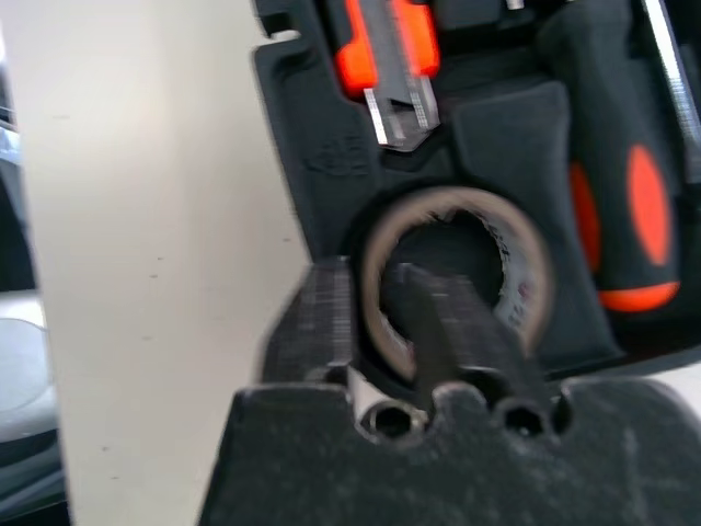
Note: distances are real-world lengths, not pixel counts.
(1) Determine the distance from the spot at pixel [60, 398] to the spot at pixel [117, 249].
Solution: around 50 mm
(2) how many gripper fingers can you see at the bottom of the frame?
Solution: There are two gripper fingers.
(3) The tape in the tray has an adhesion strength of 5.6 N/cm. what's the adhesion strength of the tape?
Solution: The tape's adhesion strength is 5.6 N/cm.
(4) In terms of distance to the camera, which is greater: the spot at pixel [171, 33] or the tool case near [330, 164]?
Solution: the spot at pixel [171, 33]
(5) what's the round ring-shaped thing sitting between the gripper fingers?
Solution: a roll of tape
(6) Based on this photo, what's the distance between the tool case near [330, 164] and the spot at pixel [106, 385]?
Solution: around 98 mm
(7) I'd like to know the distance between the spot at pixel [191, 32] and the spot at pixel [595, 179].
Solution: around 133 mm
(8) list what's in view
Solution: gripper, tape roll, utility knife, black and orange handle, black tool tray, pale tabletop
